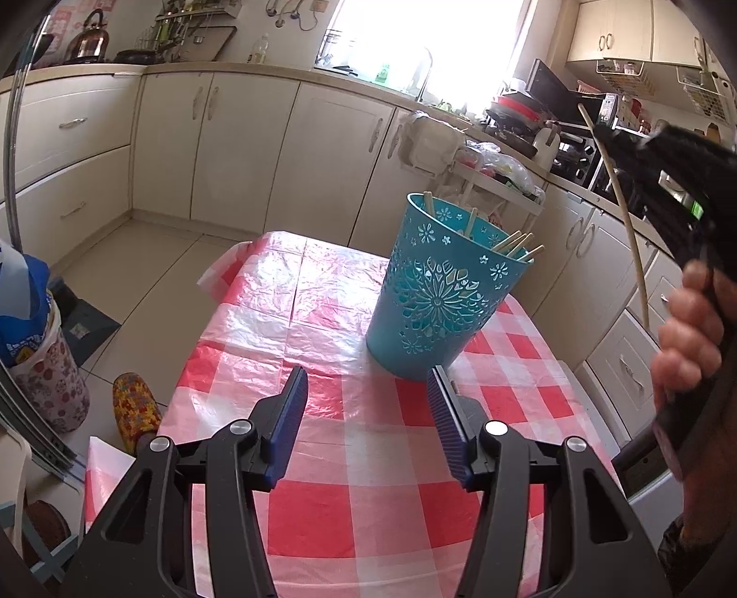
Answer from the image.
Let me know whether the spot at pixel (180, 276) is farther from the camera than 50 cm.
Yes.

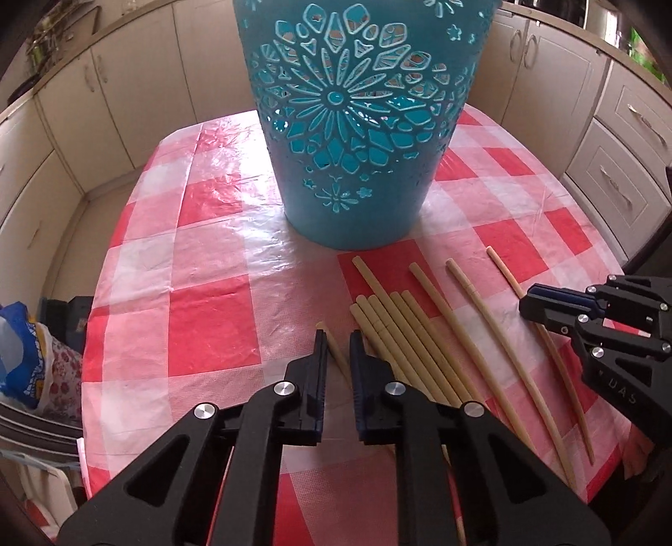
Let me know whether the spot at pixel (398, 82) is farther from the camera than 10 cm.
No.

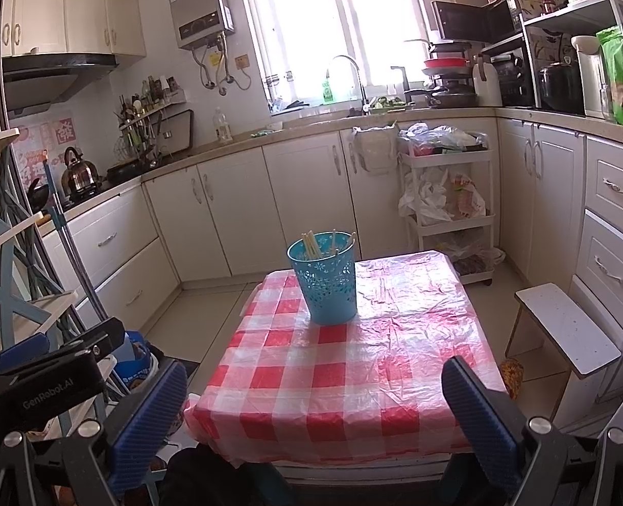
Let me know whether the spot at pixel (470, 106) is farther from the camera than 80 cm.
Yes.

